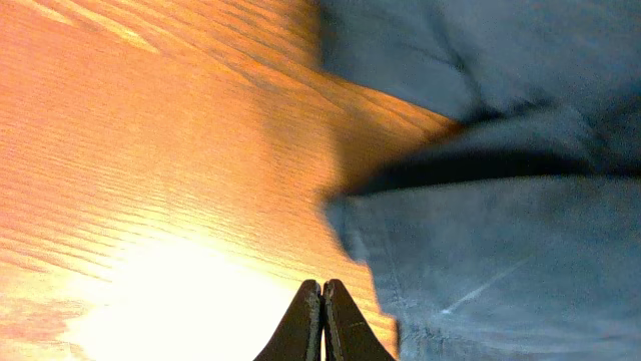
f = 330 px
(1) How much more distant from the viewpoint is pixel [510, 169] than pixel [147, 100]? Report lengths in inches.
Solution: roughly 1.9 inches
(2) Please give distance of pixel [266, 60] from pixel [510, 169]. Report lengths in inches.
Solution: roughly 9.6 inches
(3) what's the gap in depth from pixel [25, 57] to pixel [459, 346]
Report lengths in inches.
Solution: roughly 2.9 inches
(4) how far is pixel [25, 57] from pixel [147, 100] in real life
Report lengths in inches.
Solution: roughly 3.4 inches
(5) How much distance separates the camera from pixel [115, 101]? Report lengths in inches.
Solution: roughly 9.8 inches
(6) From the camera, how far is pixel [266, 60]? Report lengths in inches.
Solution: roughly 11.0 inches
(7) What's the range from the camera to pixel [246, 283]? Report lengths in inches.
Solution: roughly 10.5 inches
